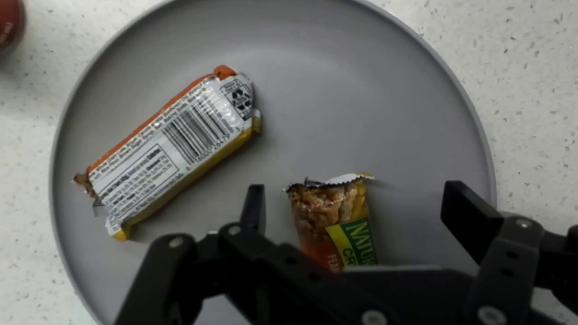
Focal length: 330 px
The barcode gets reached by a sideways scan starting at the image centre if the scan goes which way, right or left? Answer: left
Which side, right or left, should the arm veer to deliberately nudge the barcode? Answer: left
